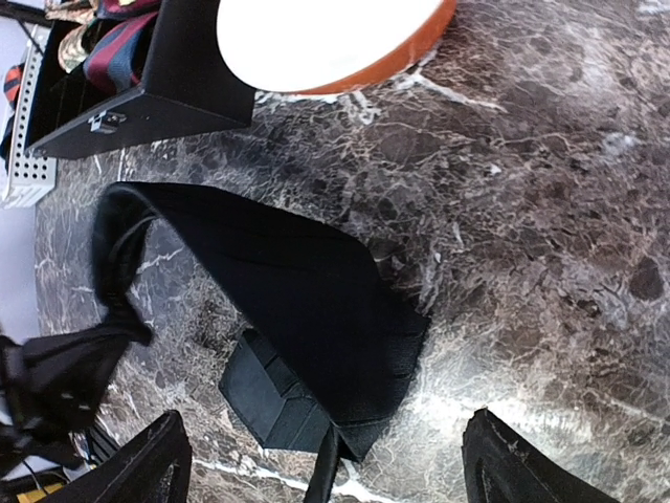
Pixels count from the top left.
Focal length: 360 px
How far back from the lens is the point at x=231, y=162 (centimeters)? It's roughly 21.6 centimetres from the lens.
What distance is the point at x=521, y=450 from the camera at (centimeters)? Its depth is about 6.6 centimetres.
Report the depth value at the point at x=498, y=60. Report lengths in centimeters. The depth is 13.0 centimetres.
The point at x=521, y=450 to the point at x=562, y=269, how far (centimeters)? roughly 8.2 centimetres
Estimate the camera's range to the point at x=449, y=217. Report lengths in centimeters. I'd say 14.6 centimetres.
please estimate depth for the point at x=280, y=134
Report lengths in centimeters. It's about 19.5 centimetres away.
